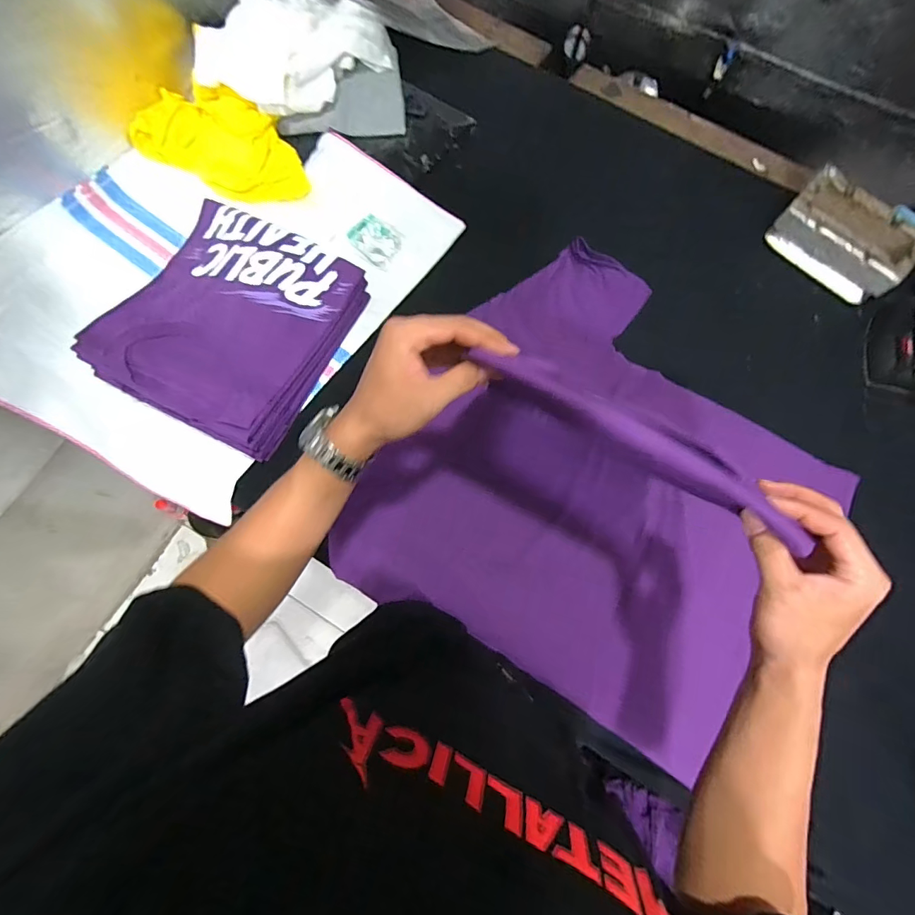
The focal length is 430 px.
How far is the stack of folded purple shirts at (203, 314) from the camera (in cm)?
67.6
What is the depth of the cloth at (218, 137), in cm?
75.9
